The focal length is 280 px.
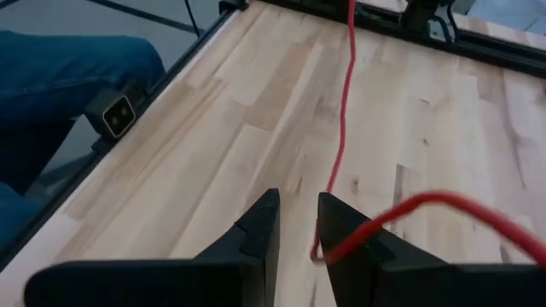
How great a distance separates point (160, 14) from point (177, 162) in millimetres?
1920

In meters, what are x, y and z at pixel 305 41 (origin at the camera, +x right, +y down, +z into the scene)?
(0.061, -0.221, 0.535)

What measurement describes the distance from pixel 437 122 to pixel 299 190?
0.870 feet

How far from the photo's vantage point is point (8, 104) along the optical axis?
0.540 m

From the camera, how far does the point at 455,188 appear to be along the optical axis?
0.370 meters

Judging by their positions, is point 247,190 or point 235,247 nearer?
point 235,247

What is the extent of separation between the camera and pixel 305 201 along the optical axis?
1.109 ft

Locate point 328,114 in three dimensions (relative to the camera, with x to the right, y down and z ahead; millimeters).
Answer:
(83, -63, 427)

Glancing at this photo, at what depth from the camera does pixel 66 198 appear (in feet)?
1.020

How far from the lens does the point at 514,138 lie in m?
0.435

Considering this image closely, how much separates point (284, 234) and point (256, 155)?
0.113 meters

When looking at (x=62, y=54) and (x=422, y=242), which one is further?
(x=62, y=54)

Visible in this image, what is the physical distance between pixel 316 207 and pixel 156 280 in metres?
0.311

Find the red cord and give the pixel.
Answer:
(343, 111)

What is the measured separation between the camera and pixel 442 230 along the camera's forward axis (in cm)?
33.2

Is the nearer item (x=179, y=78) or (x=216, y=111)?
(x=216, y=111)

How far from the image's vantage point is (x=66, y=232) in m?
0.290

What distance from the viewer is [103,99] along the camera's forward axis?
33.3cm
